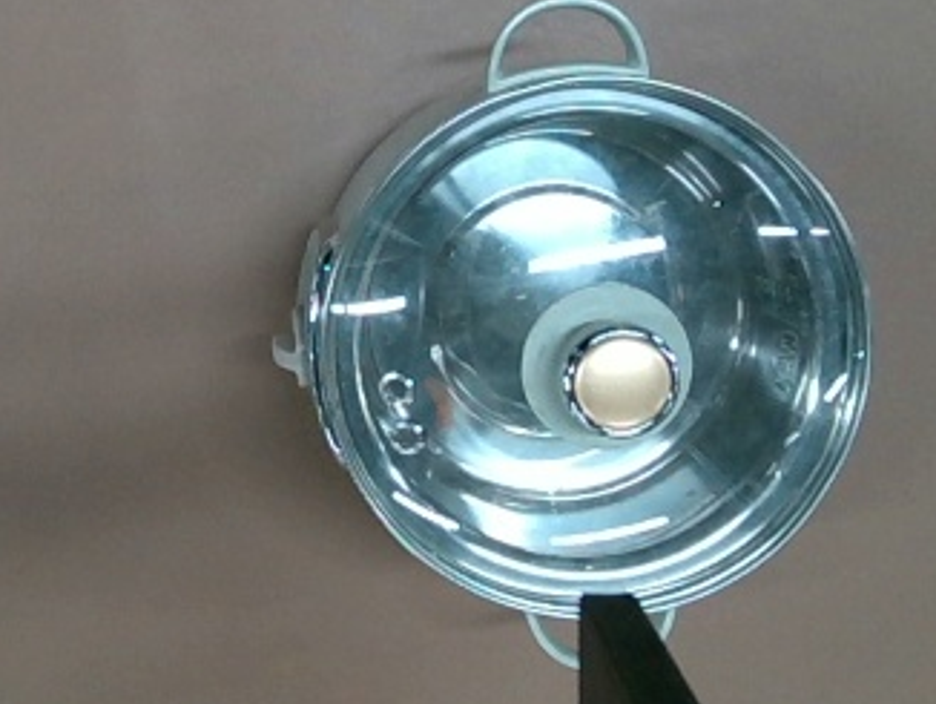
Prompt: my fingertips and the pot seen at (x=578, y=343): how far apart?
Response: The Euclidean distance from the gripper fingertips to the pot is 0.304 m.

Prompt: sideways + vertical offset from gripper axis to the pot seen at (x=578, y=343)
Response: In the end effector's frame, pointing the fingers straight at the pot seen at (x=578, y=343) calls for a shift of 0.115 m to the right and 0.026 m down.

